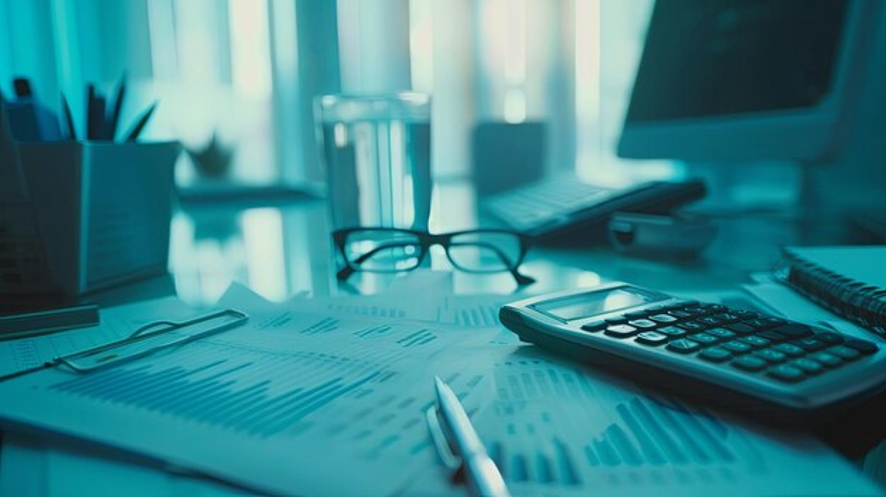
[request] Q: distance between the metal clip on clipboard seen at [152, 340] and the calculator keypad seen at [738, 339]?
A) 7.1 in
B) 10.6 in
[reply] B
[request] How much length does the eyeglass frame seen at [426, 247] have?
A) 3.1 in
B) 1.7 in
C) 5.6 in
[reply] C
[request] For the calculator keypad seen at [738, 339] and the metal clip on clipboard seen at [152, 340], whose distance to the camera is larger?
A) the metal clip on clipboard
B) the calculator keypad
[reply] A
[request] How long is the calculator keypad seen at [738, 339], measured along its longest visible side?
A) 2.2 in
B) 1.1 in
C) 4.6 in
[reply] C
